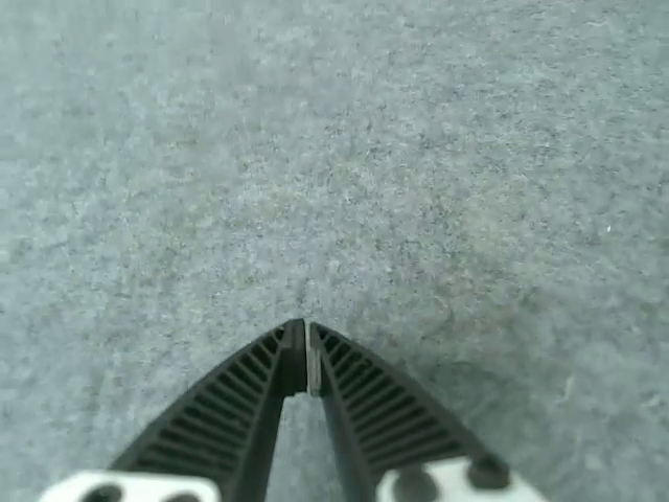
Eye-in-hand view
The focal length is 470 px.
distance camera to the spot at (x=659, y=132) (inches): 10.4
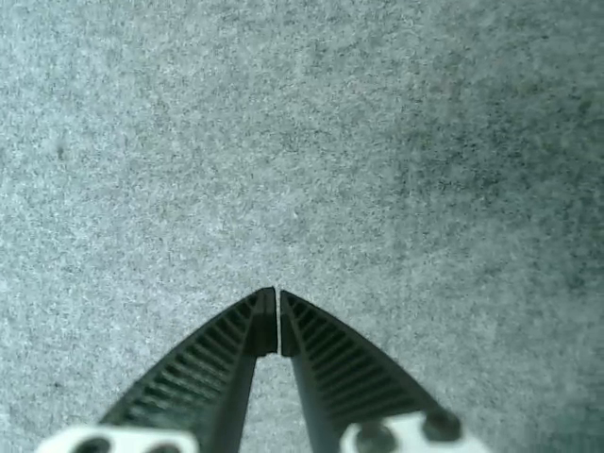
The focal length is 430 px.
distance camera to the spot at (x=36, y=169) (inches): 11.3
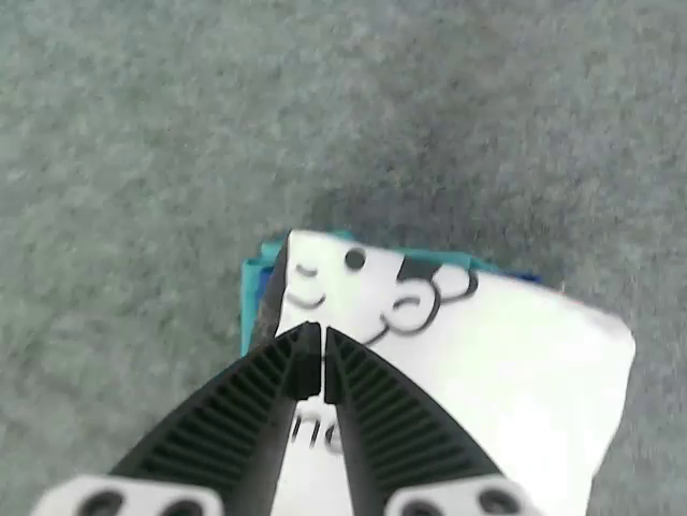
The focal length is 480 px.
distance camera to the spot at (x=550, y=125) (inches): 12.0
